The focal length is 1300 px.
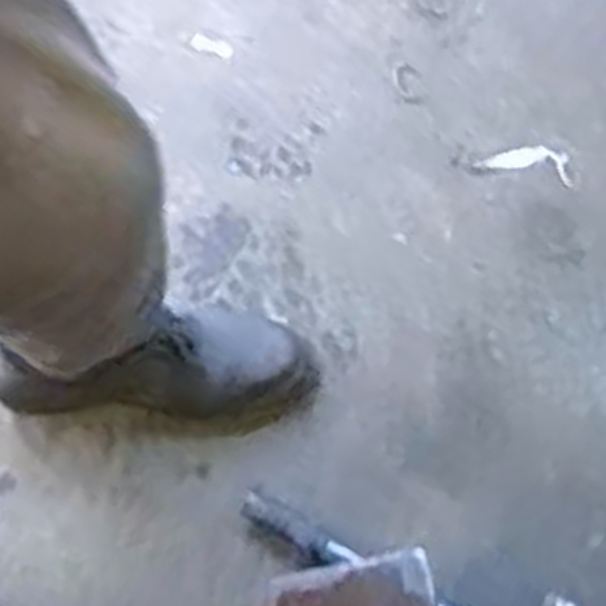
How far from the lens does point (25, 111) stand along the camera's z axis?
2.179 feet

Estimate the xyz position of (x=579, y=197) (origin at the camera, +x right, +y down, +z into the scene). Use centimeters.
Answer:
(30.5, -11.7, 141.7)

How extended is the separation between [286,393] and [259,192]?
0.269 metres

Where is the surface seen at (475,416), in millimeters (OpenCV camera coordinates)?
(178, 118, 1335)

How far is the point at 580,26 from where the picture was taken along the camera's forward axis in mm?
1487

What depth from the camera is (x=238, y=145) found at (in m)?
1.468

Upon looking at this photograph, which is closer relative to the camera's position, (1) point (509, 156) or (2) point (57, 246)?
(2) point (57, 246)

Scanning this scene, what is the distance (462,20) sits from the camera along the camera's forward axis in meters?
1.516

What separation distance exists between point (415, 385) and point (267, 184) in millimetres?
285

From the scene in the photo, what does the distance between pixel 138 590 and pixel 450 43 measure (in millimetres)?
710

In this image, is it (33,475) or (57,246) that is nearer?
(57,246)

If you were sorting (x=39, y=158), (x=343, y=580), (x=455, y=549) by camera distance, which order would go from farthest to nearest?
1. (x=455, y=549)
2. (x=343, y=580)
3. (x=39, y=158)

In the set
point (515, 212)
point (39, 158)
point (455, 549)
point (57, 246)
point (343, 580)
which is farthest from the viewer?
point (515, 212)

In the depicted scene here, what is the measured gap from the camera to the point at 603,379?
4.427ft

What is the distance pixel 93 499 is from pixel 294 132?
46.4cm

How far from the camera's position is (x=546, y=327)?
1.369 metres

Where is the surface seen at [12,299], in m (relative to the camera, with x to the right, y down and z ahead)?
(-0.178, -0.002, 0.821)

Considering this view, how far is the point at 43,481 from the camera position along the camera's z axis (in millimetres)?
1328

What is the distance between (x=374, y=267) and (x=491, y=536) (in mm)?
315

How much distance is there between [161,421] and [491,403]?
1.107 feet

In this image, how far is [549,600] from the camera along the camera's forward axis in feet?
3.996

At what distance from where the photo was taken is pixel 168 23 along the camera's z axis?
5.000 ft

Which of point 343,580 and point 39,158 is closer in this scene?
point 39,158
